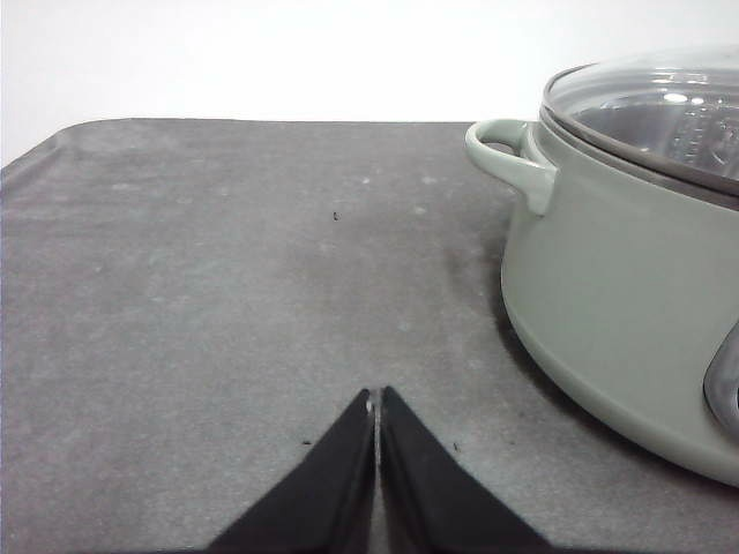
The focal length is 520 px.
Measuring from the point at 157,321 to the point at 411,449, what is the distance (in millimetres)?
288

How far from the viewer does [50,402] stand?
0.923 feet

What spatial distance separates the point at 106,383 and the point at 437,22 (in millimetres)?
580

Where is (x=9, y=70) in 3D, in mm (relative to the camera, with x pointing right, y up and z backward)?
(-471, 258, -658)

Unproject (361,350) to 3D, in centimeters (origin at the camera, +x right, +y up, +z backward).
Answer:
(-1.4, -4.6, -32.1)

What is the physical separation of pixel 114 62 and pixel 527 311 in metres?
0.638

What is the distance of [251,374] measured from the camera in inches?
11.87

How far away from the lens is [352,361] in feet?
1.026

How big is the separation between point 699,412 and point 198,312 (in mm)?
288

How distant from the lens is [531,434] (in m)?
0.268

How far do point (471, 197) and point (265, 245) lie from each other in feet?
0.687

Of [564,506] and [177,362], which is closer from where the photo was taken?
[564,506]

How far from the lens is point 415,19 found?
66.5 cm

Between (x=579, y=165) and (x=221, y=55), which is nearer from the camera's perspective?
(x=579, y=165)

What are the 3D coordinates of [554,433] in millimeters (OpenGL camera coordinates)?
(87, -80, -269)

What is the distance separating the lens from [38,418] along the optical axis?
27.2cm

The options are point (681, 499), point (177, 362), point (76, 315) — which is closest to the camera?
point (681, 499)

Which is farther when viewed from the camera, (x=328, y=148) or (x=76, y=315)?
(x=328, y=148)

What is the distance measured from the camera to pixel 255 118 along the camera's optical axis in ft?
2.349

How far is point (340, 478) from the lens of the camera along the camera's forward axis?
8.6cm

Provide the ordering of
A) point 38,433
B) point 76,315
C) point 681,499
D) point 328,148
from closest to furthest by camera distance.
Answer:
point 681,499, point 38,433, point 76,315, point 328,148

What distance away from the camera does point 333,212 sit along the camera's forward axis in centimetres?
48.2

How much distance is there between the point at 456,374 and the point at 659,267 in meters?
0.136
